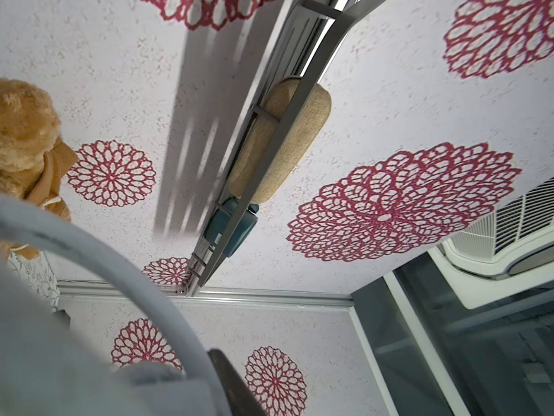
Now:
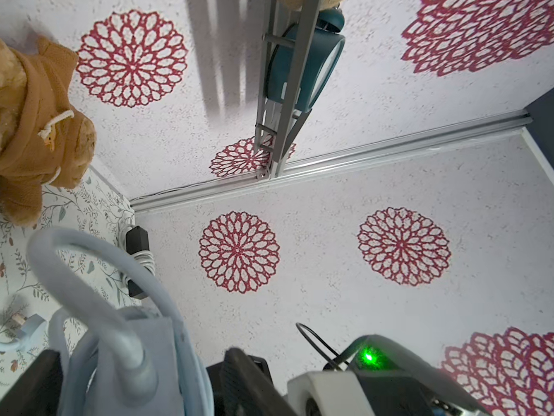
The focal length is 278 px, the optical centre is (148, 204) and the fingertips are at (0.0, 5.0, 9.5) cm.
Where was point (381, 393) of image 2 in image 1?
out of view
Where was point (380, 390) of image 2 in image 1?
out of view
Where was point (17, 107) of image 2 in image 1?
[27, 186]
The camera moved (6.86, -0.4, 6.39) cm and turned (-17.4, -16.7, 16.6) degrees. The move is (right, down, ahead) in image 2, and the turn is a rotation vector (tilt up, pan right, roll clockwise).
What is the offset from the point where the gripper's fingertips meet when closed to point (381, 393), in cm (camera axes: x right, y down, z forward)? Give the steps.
Match in image 1: out of view, so can't triangulate
Depth by eye ≈ 11.2 cm
Right of the camera ≈ 9.4 cm
Down from the camera ≈ 7.1 cm
Offset = (right, down, depth) - fingertips = (9.4, 7.1, 11.2) - (0.0, 5.0, 9.5) = (9.4, 2.1, 1.7) cm
Would closing now pinch that exact spot? no
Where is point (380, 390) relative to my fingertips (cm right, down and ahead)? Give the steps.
Match in image 1: out of view, so can't triangulate
Depth by eye ≈ 11.3 cm
Right of the camera ≈ 9.5 cm
Down from the camera ≈ 7.1 cm
Offset = (right, down, depth) - fingertips = (9.5, 7.1, 11.3) - (0.0, 5.0, 9.5) = (9.5, 2.1, 1.8) cm
Would closing now pinch that exact spot? no
